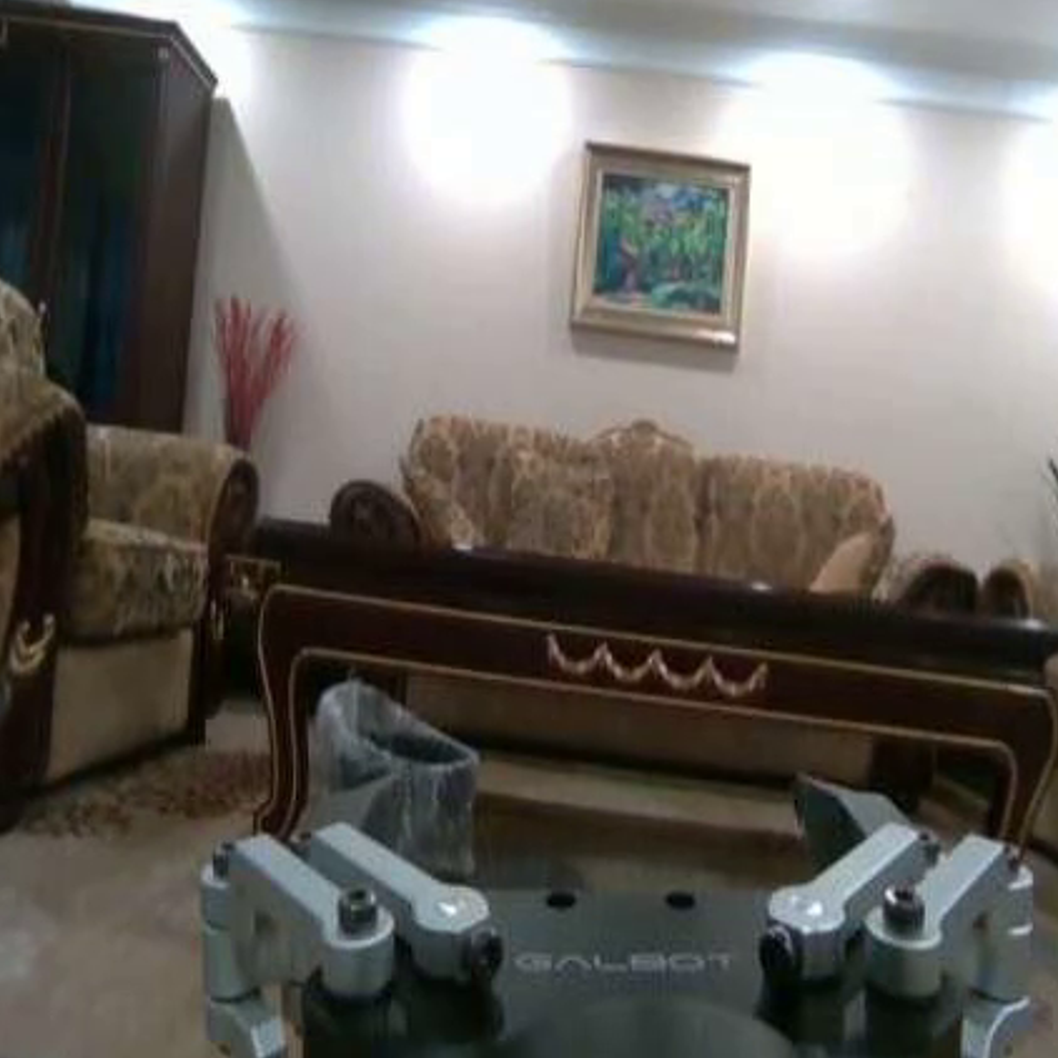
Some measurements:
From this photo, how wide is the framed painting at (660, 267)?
The true width of the framed painting at (660, 267) is 75.7 cm.
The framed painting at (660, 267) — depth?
The camera is separated from the framed painting at (660, 267) by 373.3 cm.
